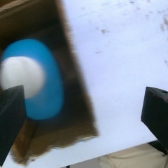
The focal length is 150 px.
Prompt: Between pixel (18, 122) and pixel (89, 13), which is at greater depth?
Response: pixel (89, 13)

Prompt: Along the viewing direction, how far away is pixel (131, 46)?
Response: 31.5 cm

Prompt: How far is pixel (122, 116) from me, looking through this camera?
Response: 33.7 cm

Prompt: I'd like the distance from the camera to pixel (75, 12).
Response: 29.2 cm

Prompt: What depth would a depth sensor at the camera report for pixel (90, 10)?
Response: 29.5 cm

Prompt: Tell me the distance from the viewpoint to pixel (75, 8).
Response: 29.1 cm

